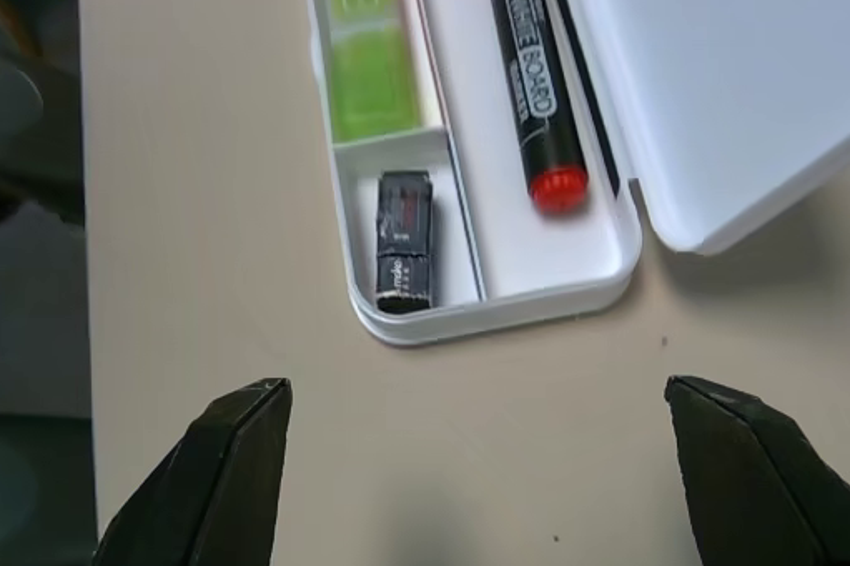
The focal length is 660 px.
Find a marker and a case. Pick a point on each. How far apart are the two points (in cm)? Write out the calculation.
Marker: pixel (554, 163), depth: about 19.5 cm
Case: pixel (746, 80), depth: about 16.4 cm
Offset across the image: about 4.4 cm
Depth offset = 19.5 - 16.4 = 3.1 cm
Total distance = sqrt(offset across the image^2 + depth offset^2) = sqrt(4.4^2 + 3.1^2) = 5.4 cm
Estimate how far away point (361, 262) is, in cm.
20.4
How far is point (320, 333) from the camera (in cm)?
20.0
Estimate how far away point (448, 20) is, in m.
0.225
